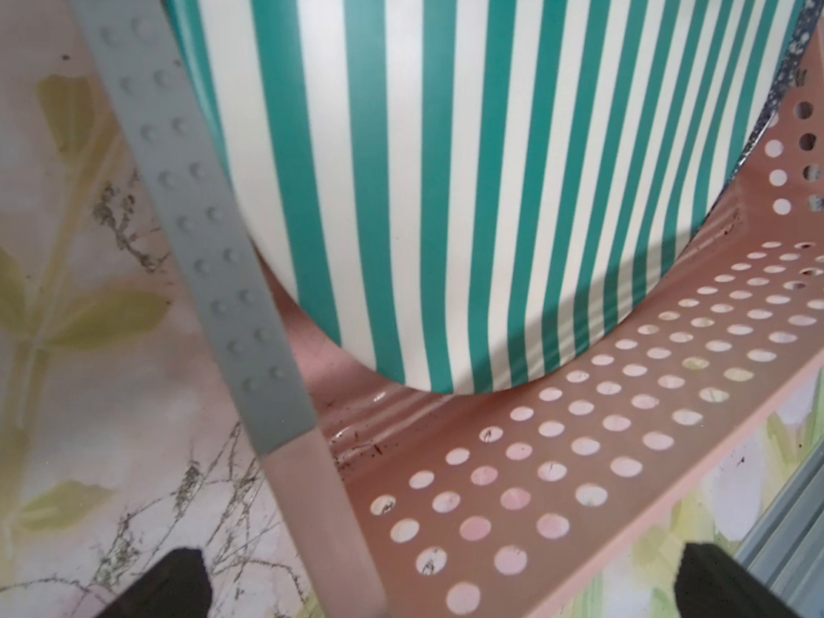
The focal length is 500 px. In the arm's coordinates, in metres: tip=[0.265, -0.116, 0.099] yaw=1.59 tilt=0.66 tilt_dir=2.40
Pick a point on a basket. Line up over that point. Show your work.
Basket: pixel (460, 509)
Where the gripper would land: (325, 449)
Gap right in the image ≈ 0.026 m
Gap up in the image ≈ -0.008 m
Image right, in the arm's axes = (cos(yaw), sin(yaw)) = (cos(1.59), sin(1.59)) = (-0.019, 1.000)
Image up, in the arm's axes = (-sin(yaw), cos(yaw)) = (-1.000, -0.019)
Move = gap right * image right + gap up * image up = 0.026 * (-0.019, 1.000) + (-0.008) * (-1.000, -0.019) = (0.008, 0.026) m
New position = tip + move = (0.265, -0.116) + (0.008, 0.026) = (0.273, -0.090) m
Distance to move = sqrt(0.008^2 + 0.026^2) = 0.027 m
Already lined up (within 0.02 m)? 0.027 >= 0.02, so no
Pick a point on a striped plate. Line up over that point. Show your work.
Striped plate: pixel (484, 46)
Where the gripper would land: (325, 449)
Gap right in the image ≈ 0.025 m
Gap up in the image ≈ 0.109 m
Image right, in the arm's axes = (cos(yaw), sin(yaw)) = (cos(1.59), sin(1.59)) = (-0.019, 1.000)
Image up, in the arm's axes = (-sin(yaw), cos(yaw)) = (-1.000, -0.019)
Move = gap right * image right + gap up * image up = 0.025 * (-0.019, 1.000) + 0.109 * (-1.000, -0.019) = (-0.109, 0.023) m
New position = tip + move = (0.265, -0.116) + (-0.109, 0.023) = (0.156, -0.093) m
Distance to move = sqrt((-0.109)^2 + 0.023^2) = 0.111 m
Already lined up (within 0.02 m)? 0.111 >= 0.02, so no
